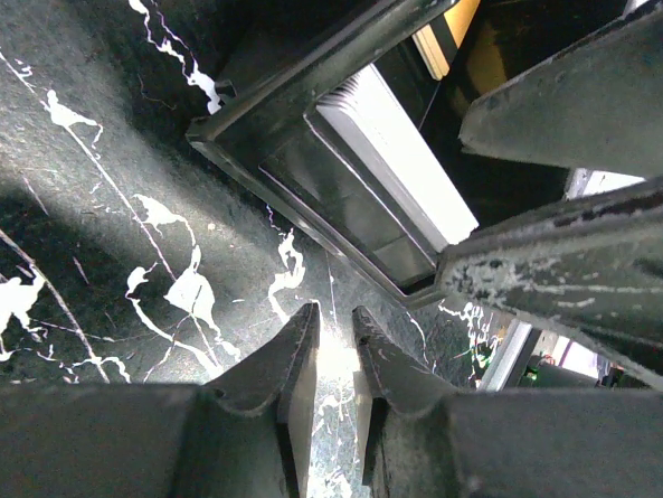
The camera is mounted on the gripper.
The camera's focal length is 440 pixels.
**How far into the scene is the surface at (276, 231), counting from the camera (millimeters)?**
The surface at (276, 231) has a depth from the camera of 164 mm.

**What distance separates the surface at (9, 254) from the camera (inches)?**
The z-distance from the camera to the surface at (9, 254) is 4.1 in.

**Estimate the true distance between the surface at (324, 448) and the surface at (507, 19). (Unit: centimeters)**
The distance separating the surface at (324, 448) and the surface at (507, 19) is roughly 22.6 cm.

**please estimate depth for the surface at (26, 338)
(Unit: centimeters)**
The surface at (26, 338) is at a depth of 10.9 cm.

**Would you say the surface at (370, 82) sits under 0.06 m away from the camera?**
No

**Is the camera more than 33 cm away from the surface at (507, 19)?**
No

